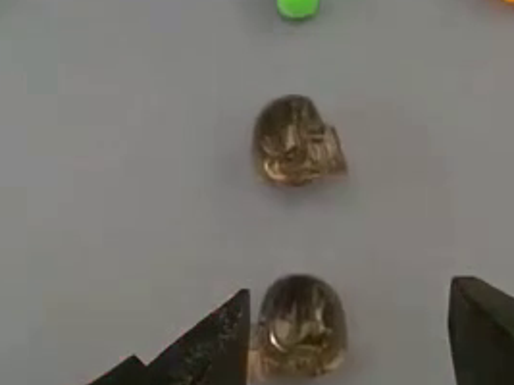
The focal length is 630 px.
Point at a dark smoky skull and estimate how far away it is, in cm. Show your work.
Pixel: (297, 145)
Endpoints: (282, 99), (307, 184)
Apparent span = √((307 − 282)² + (184 − 99)²) = 89 px
True span ≈ 2.1 cm
Depth = focal length × true span ÷ apparent span = 630 × 2.1 ÷ 89 = 14.9 cm
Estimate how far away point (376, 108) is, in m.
0.161
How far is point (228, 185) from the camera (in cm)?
15.3
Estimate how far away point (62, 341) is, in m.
0.139
